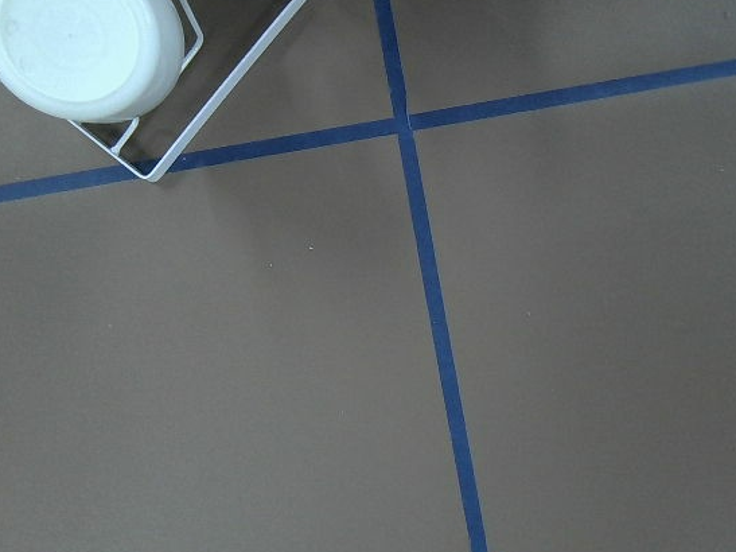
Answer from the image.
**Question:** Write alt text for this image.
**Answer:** A rounded white object and a thin white frame at the corner of a grey-brown surface marked with crossing blue lines.

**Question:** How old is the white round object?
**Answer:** Can't tell from the photo.

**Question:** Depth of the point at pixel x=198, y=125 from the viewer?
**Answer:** 37.2 cm

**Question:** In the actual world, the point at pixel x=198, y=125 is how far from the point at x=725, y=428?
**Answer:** 36.8 cm

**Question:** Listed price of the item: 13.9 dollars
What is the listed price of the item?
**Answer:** The listed price is 13.9 dollars.

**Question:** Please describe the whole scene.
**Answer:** A plain grey-brown surface is crossed by two dark blue lines that meet near the top. In the upper left corner, a smooth white rounded object sits next to a thin white frame. The rest of the surface is mostly bare, with a few tiny specks.

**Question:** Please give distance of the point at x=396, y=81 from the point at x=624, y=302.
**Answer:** 19.3 cm

